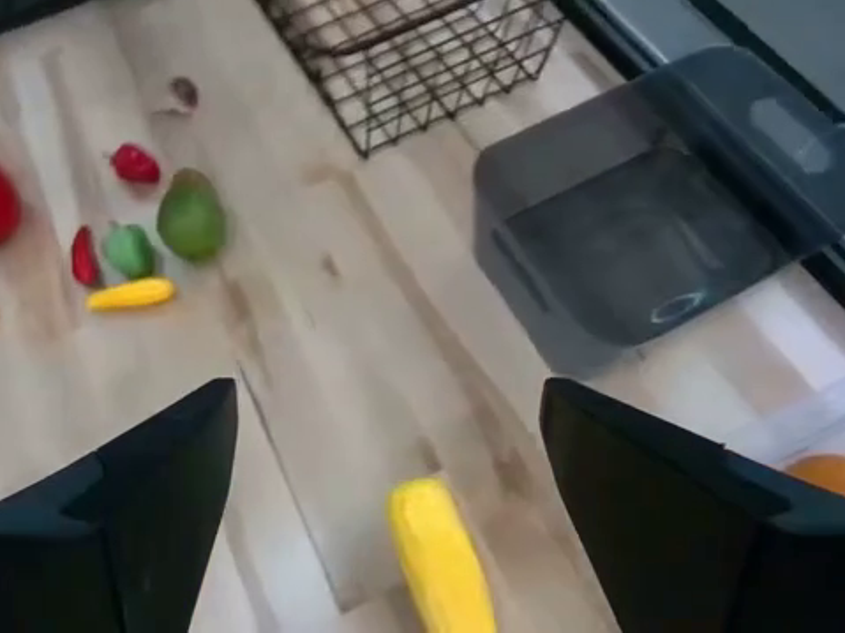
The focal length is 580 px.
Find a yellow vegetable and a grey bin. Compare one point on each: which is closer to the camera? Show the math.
Yellow vegetable: at (441, 565), depth ≈ 28.8 cm
Grey bin: at (692, 180), depth ≈ 40.3 cm
Comparison: 28.8 < 40.3
Answer: yellow vegetable
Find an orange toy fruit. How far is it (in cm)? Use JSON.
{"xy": [833, 473], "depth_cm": 28.2}
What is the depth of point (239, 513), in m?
0.336
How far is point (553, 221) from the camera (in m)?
0.400
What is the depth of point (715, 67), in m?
0.357
